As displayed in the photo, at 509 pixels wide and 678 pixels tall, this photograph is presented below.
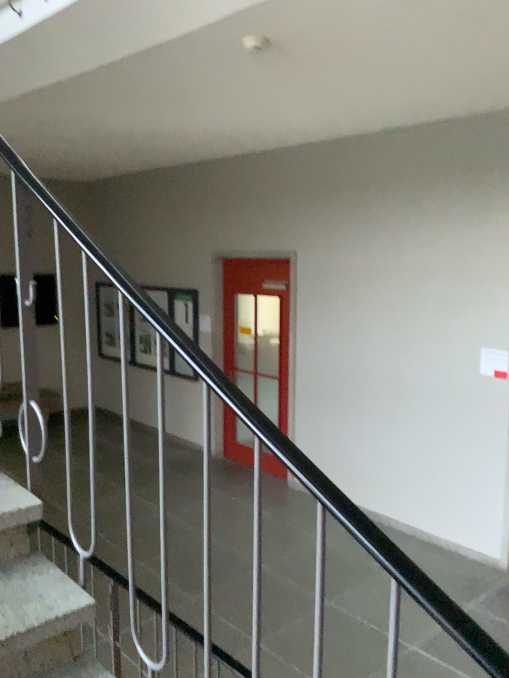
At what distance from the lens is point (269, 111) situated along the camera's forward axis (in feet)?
14.4

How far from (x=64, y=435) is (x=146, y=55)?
225cm

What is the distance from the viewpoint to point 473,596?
4.70 meters

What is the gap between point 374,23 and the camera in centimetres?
277

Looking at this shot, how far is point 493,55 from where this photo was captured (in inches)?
125

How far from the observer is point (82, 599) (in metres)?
1.55

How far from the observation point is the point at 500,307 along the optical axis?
4.63 m

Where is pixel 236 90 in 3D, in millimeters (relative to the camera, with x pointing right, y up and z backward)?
(-107, 1512, -3809)

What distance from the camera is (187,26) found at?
281 centimetres

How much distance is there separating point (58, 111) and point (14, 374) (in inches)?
116

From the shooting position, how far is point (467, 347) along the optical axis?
16.0 feet

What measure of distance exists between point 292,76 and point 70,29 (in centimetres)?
120

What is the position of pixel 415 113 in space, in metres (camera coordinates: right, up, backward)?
(1.19, 1.66, -4.63)

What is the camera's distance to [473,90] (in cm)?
387

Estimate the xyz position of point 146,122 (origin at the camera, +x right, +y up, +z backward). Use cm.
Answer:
(-81, 162, -469)

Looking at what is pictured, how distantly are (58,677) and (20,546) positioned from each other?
417 mm

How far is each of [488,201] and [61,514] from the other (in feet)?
13.1
